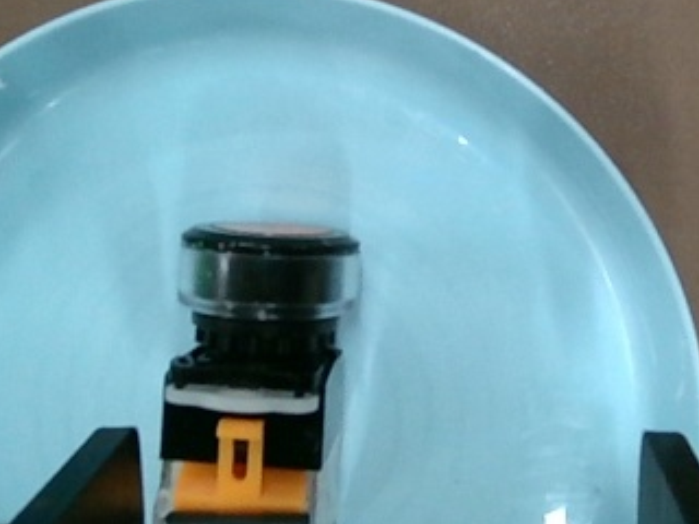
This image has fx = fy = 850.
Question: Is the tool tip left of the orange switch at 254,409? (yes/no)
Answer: no

